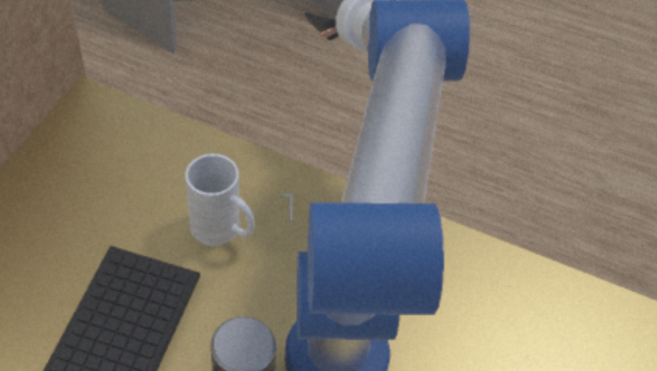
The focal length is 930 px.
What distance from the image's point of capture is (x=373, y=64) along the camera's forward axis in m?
1.115

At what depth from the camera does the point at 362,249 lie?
2.491 feet

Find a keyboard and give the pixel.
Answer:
[103,365]

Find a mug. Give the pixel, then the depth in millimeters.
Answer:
(218, 208), 1183 millimeters

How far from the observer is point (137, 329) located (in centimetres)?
113.8

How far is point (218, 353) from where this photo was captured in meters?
1.024

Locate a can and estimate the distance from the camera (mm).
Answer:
(243, 364), 1018 mm

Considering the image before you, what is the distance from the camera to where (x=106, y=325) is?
1139 millimetres

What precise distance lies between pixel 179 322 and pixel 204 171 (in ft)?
0.662

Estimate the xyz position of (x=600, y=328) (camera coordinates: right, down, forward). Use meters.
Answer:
(0.337, 0.179, 1.209)

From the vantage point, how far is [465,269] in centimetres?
125.0

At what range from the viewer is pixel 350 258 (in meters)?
0.757

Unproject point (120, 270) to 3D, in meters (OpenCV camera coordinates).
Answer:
(-0.271, 0.112, 1.191)

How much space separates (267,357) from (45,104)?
0.583 meters

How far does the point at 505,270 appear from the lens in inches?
49.34

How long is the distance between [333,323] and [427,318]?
0.244m
